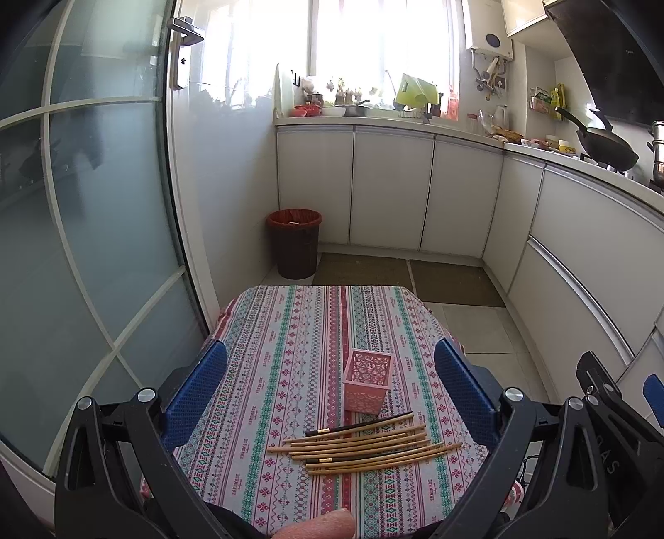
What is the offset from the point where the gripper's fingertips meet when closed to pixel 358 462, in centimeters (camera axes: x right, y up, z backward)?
(4.4, -28.3, -20.7)

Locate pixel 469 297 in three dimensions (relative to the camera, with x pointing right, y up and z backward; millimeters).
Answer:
(705, -131, -1176)

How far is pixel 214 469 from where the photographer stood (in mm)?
300

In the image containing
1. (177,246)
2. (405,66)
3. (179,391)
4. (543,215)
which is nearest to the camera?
(179,391)

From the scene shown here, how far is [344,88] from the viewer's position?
1.49 metres

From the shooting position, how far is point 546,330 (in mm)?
691

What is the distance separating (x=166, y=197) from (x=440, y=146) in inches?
47.60

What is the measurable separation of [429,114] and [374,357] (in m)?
1.59

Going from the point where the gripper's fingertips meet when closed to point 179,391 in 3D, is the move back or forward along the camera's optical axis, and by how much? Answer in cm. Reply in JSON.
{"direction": "back", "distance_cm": 5.5}

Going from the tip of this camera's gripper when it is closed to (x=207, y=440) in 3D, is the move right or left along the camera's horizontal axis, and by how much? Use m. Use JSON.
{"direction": "left", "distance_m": 0.225}

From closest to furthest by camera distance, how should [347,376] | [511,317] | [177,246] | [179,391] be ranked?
[179,391] < [347,376] < [177,246] < [511,317]

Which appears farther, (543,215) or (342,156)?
(342,156)

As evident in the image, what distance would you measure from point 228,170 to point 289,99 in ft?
2.41

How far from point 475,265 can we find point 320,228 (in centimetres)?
97.2

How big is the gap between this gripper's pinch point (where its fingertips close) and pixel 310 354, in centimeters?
45.2

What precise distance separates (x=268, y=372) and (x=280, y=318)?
7.06 inches

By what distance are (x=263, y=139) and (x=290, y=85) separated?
1.647ft

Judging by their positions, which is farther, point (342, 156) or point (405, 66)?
point (405, 66)

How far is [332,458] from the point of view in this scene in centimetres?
34.3

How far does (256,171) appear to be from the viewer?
1.05 m

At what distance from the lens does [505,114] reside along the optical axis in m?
1.20

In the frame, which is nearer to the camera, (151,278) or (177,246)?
(151,278)

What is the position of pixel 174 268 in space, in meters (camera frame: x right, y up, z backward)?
(-0.344, 0.008, -0.486)

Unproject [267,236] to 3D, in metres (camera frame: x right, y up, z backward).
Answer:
(-0.332, 0.181, -1.274)

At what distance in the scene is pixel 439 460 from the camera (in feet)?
1.07

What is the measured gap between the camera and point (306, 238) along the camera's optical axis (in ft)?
3.92

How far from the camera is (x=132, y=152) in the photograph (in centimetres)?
30.2
